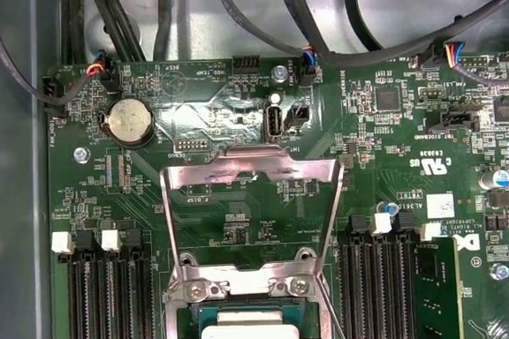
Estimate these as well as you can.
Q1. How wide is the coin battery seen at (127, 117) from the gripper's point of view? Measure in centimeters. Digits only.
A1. 2.4

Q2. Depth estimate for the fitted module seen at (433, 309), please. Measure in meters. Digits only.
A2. 0.146

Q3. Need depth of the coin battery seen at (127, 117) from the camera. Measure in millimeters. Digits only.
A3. 158

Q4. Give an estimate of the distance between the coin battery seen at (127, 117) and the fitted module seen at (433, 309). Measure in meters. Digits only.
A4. 0.157

